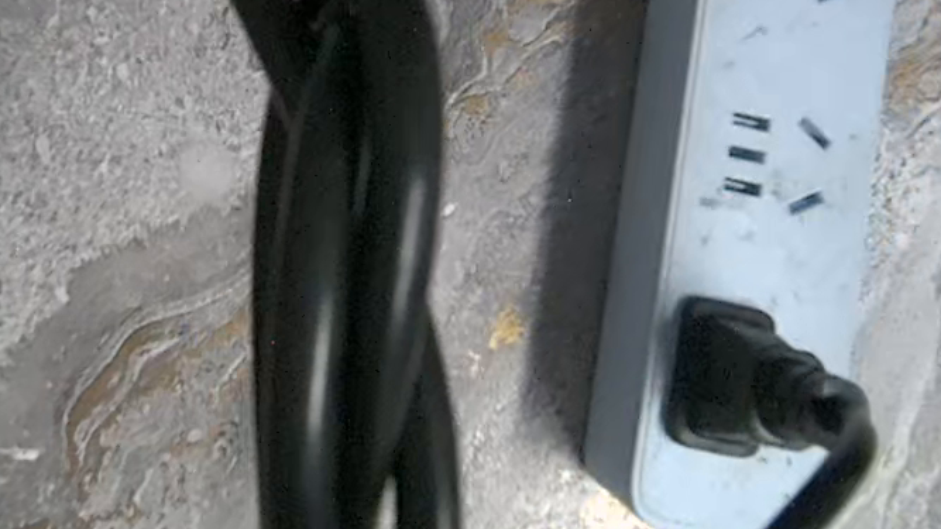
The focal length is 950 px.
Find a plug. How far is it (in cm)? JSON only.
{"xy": [749, 390], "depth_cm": 17.0}
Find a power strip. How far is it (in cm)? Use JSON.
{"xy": [759, 96], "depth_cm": 18.9}
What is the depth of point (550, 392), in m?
0.207
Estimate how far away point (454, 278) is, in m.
0.206
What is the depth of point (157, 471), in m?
0.195
